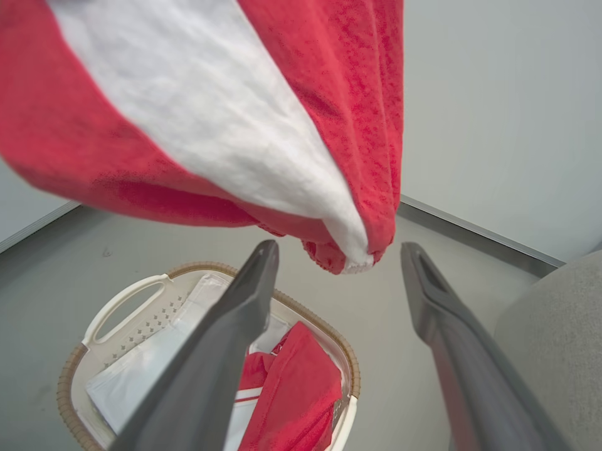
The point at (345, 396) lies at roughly 33.5 centimetres from the camera.
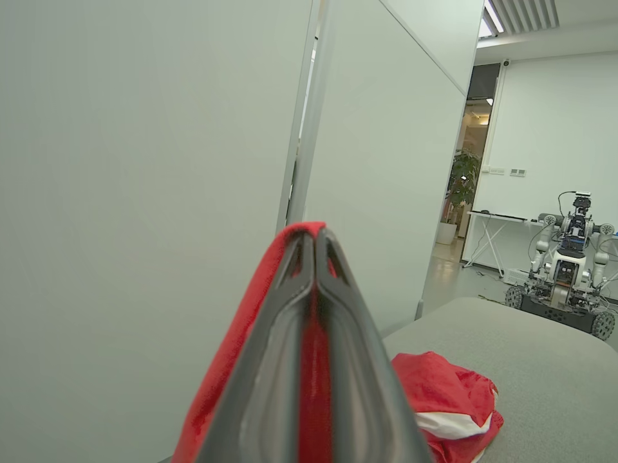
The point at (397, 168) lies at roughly 111.0 centimetres from the camera.
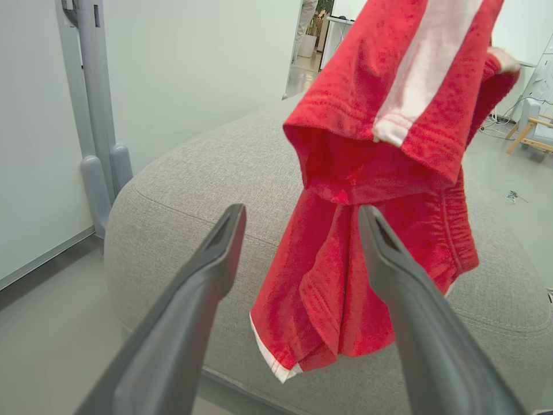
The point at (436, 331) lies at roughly 6.0 centimetres from the camera.
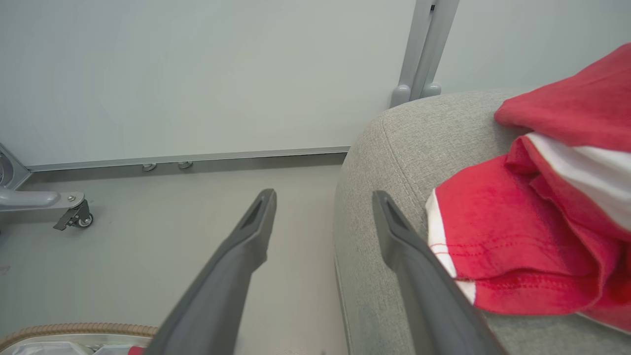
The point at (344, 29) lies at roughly 43.2 centimetres from the camera.
